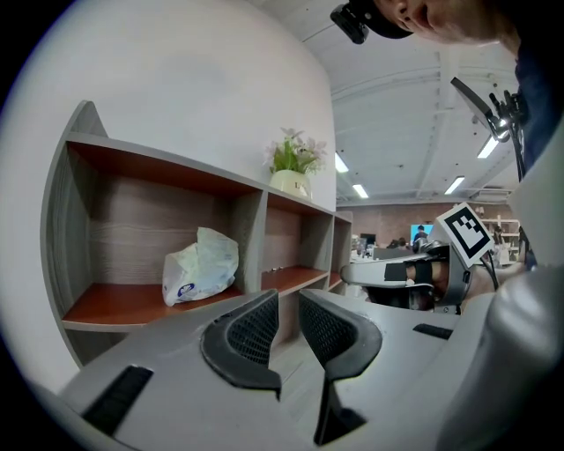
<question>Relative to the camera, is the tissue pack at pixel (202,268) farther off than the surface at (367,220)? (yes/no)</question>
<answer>no</answer>
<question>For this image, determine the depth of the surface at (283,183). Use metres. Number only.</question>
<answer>0.320</answer>
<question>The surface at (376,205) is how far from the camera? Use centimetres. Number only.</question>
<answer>419.2</answer>
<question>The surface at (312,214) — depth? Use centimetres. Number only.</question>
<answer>47.3</answer>
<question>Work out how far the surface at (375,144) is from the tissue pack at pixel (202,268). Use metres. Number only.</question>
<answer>2.949</answer>
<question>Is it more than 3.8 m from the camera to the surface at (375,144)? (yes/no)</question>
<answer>no</answer>
